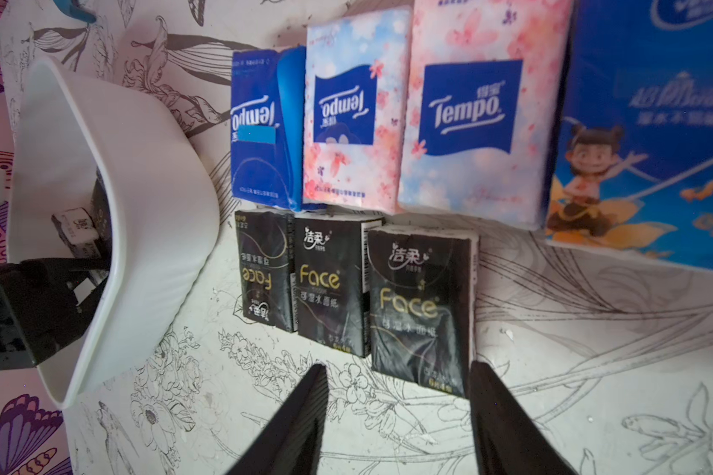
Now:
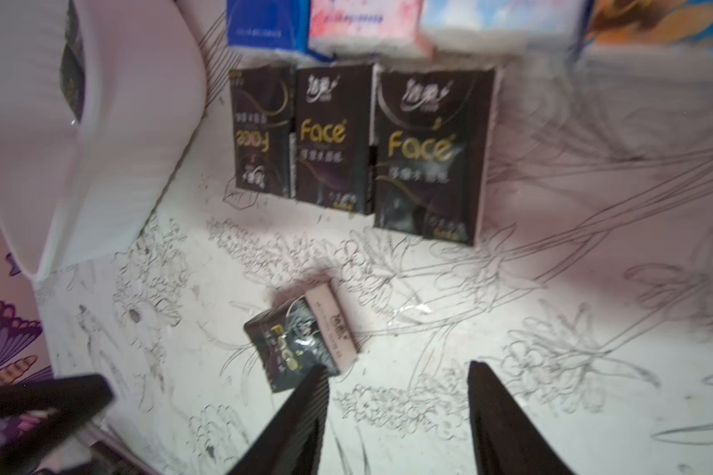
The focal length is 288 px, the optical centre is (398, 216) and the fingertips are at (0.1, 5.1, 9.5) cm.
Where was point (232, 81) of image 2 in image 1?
[237, 223]
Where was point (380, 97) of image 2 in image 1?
[368, 253]
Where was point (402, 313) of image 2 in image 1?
[408, 441]
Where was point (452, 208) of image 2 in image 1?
[443, 361]
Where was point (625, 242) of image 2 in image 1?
[618, 390]
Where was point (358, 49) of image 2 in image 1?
[347, 205]
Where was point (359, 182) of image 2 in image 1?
[355, 327]
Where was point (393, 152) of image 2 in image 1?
[384, 305]
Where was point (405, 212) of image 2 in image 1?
[400, 360]
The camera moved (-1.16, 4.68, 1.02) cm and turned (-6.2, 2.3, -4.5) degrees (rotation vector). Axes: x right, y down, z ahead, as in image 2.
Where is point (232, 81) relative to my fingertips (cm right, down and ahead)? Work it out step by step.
Match in image 1: (237, 223)
Lens distortion: small, but non-square pixels can throw off triangulation
Estimated depth ~ 15.7 cm
Right of the camera ~ -9.1 cm
Down from the camera ~ -6.9 cm
Offset = (right, down, depth) - fingertips = (-9.1, -6.9, 15.7) - (0.1, 5.1, 9.5) = (-9.2, -12.0, 6.2) cm
Between the fingers? no
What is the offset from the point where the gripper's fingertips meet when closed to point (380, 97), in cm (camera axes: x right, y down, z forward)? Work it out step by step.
Match in image 1: (368, 253)
Lens distortion: small, but non-square pixels can throw off triangulation
Estimated depth ~ 11.9 cm
Right of the camera ~ -0.8 cm
Down from the camera ~ -4.6 cm
Offset = (right, down, depth) - fingertips = (-0.8, -4.6, 11.9) - (0.1, 5.1, 9.5) = (-0.9, -9.7, 2.4) cm
Between the fingers? no
